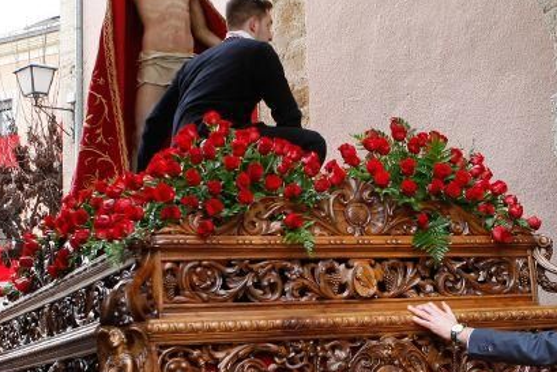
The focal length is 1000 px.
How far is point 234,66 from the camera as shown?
145 inches

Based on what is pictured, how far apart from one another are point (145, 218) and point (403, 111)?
10.7 ft

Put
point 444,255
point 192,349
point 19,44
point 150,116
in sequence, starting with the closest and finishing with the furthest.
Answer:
point 192,349
point 444,255
point 150,116
point 19,44

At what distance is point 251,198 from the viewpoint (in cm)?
283

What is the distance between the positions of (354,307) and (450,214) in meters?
0.50

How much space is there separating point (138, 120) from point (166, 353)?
2151 millimetres

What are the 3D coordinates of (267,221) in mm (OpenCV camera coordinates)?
(-30, 101, 2856)

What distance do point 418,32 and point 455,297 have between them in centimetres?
296

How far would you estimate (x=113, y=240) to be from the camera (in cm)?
271

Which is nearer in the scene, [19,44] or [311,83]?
[311,83]

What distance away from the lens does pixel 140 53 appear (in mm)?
4651

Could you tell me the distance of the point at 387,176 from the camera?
3052 mm

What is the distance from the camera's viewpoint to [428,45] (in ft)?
18.5

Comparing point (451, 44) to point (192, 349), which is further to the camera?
point (451, 44)

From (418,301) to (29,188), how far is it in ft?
29.2

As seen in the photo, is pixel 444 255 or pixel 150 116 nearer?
pixel 444 255

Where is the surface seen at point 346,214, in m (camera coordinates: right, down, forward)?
(0.20, 0.09, 2.98)

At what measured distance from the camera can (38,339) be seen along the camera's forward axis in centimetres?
341

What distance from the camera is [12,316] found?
391 centimetres

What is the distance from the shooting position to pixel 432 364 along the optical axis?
9.57ft

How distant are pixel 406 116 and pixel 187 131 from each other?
9.94 ft

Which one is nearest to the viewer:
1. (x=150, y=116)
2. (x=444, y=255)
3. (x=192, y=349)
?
(x=192, y=349)

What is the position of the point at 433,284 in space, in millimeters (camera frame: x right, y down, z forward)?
(477, 301, 3045)
